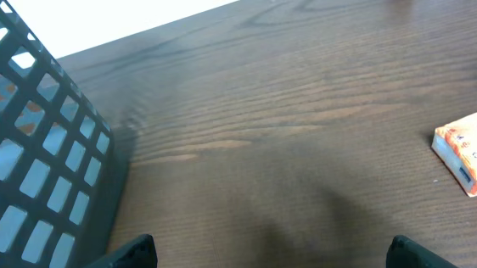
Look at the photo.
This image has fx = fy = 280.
How much more forward travel do the fingers need to be level with the grey basket seen at (60,166), in m?
Answer:
0.113 m in the pointing direction.
Left/right offset of the grey basket seen at (60,166) with respect to the end effector, in m?
Answer:
Roughly 0.160 m left.
